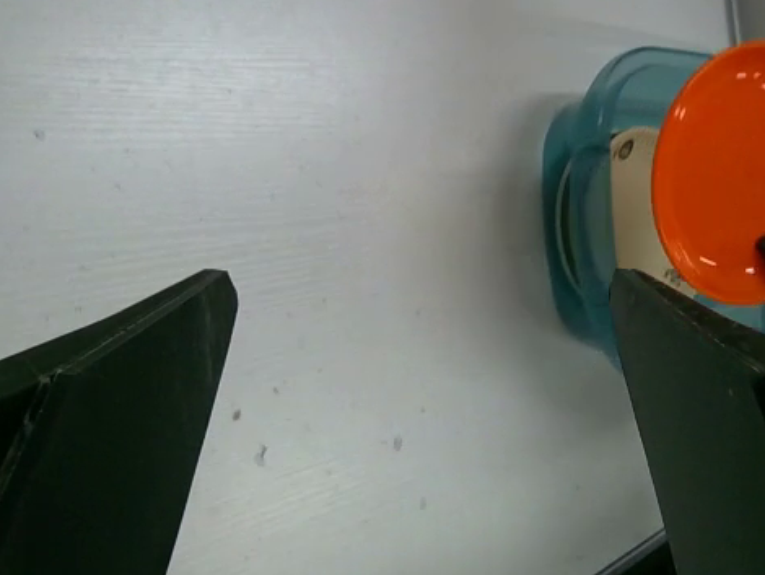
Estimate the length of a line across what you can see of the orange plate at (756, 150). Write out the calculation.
Real size ≈ 15.0 cm
Edges: (753, 43), (753, 303)
Size in the image = 303 − 43 = 260 px
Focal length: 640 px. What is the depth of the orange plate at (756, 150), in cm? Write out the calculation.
Depth = focal length × real size / size in the image = 640 × 15.0 / 260 = 36.9 cm
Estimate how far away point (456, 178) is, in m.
0.445
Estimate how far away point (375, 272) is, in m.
0.401
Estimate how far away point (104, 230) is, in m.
0.312
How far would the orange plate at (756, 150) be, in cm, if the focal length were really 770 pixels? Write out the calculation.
Depth = focal length × real size / size in the image = 770 × 15.0 / 260 = 44.4 cm
